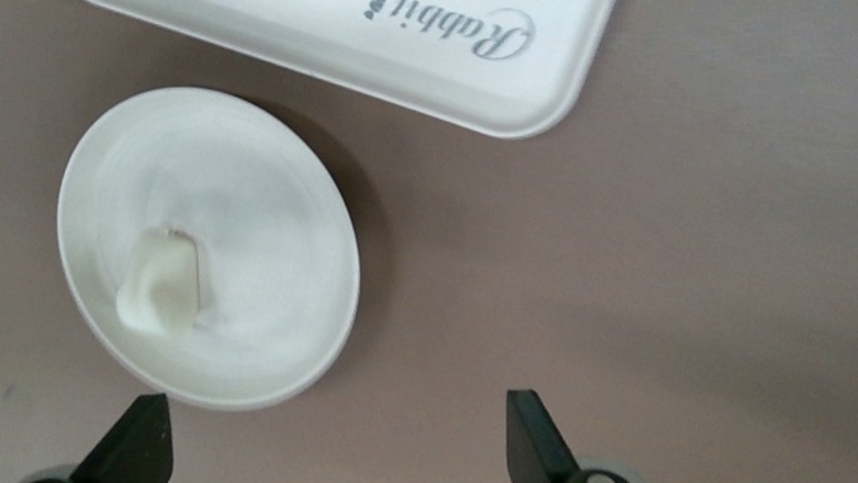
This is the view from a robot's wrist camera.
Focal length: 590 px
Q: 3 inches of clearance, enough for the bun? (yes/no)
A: Yes.
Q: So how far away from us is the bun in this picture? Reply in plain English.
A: 13.8 inches.
